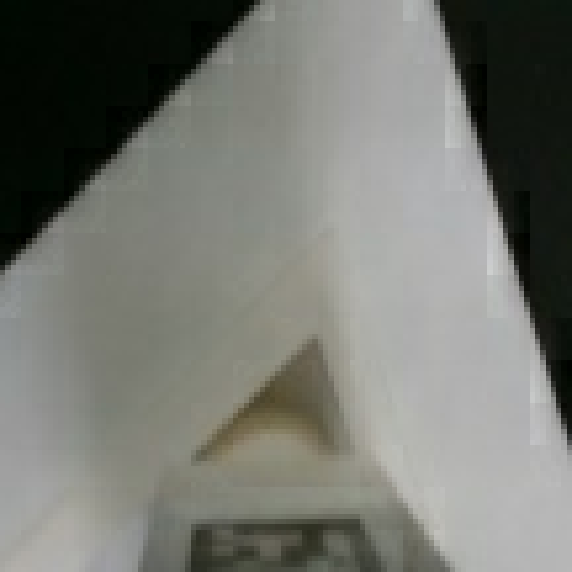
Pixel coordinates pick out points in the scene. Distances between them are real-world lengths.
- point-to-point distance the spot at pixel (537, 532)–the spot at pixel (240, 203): 0.049 m
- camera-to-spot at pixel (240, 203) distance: 0.116 m
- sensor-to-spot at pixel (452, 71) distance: 0.115 m
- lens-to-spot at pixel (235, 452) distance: 0.120 m
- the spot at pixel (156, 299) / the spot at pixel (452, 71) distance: 0.044 m
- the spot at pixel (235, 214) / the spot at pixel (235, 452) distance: 0.020 m
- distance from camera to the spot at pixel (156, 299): 0.117 m
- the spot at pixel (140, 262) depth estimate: 0.116 m
